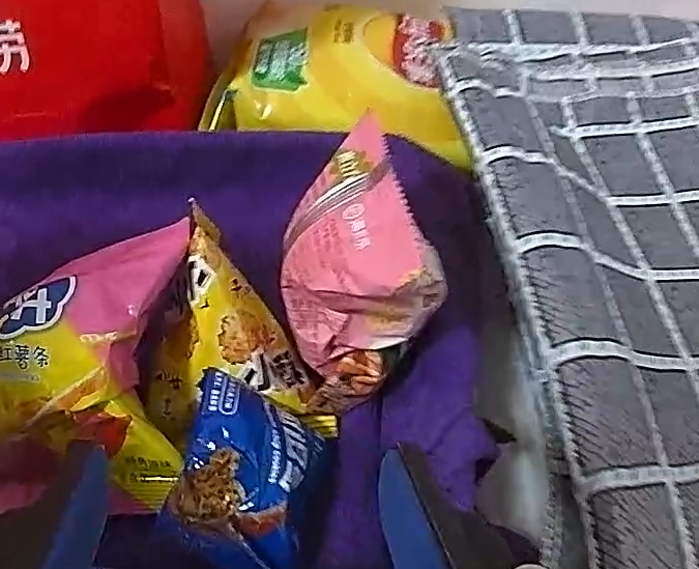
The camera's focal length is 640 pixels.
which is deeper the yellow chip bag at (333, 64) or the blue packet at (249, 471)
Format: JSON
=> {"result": "yellow chip bag"}
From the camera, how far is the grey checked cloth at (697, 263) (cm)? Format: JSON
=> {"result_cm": 25.6}
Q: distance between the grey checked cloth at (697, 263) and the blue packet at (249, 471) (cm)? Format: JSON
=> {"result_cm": 21.0}
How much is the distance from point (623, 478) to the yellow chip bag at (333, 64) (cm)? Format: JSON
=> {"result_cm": 23.2}
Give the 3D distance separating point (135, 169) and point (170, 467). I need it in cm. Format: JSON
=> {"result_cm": 15.8}
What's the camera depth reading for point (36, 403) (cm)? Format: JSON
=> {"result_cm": 16.6}
